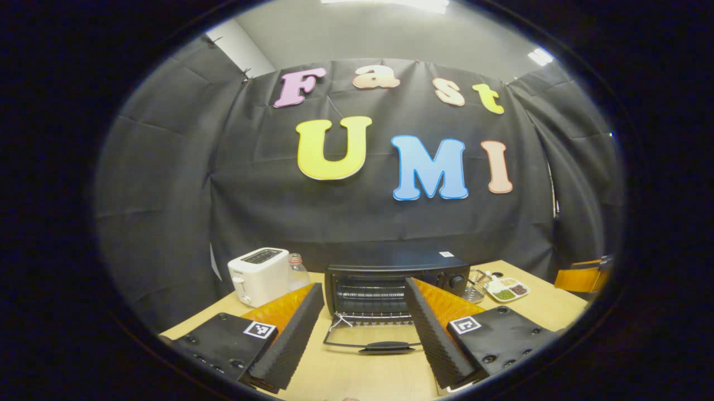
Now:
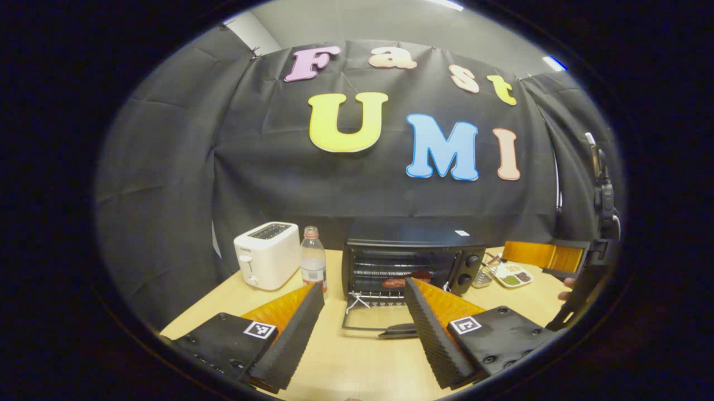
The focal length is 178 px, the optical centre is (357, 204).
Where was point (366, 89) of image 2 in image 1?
[350, 114]
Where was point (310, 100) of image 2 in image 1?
[297, 127]
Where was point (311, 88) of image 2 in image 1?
[299, 114]
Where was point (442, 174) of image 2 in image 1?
[430, 195]
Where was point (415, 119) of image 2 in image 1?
[400, 141]
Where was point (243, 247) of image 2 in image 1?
[236, 270]
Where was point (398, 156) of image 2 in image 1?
[385, 180]
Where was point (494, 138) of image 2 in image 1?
[482, 151]
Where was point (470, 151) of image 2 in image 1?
[458, 169]
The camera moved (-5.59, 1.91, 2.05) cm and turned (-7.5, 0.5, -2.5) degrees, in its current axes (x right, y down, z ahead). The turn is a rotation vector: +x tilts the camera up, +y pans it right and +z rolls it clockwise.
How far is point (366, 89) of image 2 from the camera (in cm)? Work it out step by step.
Match in image 1: (350, 114)
Lens distortion: too large to triangulate
Estimated depth ~ 67.7 cm
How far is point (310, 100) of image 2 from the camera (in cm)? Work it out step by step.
Match in image 1: (297, 127)
Lens distortion: too large to triangulate
Estimated depth ~ 67.0 cm
